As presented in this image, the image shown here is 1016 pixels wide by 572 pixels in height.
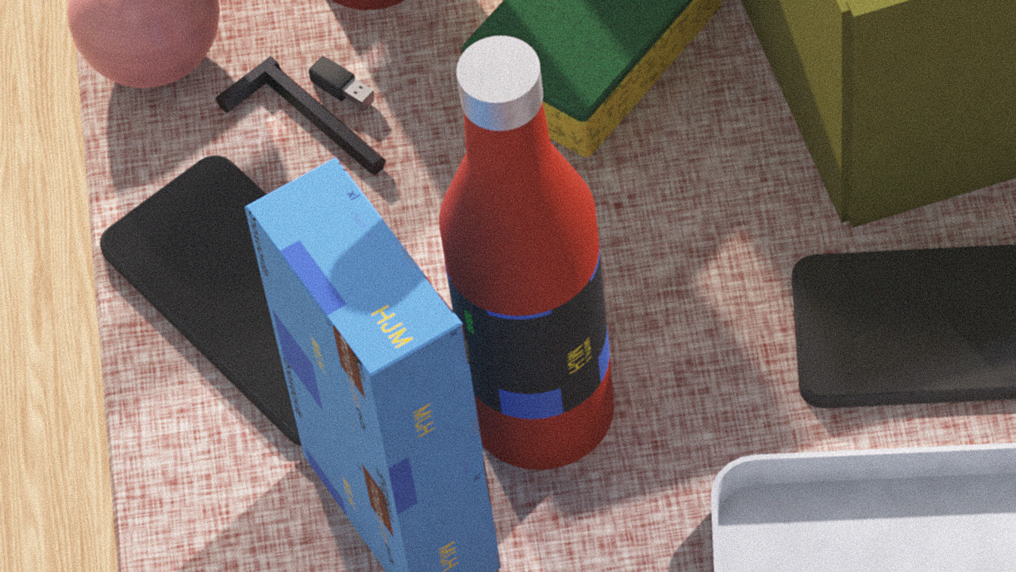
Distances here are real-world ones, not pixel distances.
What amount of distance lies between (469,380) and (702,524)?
0.542ft

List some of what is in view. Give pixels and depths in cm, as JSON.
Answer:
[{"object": "bottle", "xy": [525, 269], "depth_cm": 133.5}, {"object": "box", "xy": [375, 376], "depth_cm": 127.2}]

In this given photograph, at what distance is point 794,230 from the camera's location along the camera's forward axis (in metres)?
1.51

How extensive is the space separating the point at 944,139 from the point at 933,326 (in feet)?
0.26

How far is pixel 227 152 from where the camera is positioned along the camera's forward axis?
61.20 inches

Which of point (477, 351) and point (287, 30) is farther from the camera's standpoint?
point (287, 30)

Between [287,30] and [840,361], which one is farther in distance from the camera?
[287,30]

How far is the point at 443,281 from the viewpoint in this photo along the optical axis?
1508 mm

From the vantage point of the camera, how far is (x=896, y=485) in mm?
1433

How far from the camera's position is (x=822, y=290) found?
1.48 m

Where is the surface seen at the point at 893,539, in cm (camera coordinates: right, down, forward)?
(15.4, 10.1, 142.0)

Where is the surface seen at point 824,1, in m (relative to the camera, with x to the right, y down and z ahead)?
(0.126, -0.113, 1.415)

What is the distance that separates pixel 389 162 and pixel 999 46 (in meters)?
0.28

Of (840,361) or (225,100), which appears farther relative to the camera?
(225,100)

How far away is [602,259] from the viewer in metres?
1.51

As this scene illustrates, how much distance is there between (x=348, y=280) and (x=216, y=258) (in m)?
0.23

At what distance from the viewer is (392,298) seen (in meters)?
1.29

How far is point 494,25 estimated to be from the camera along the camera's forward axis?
1.54 meters
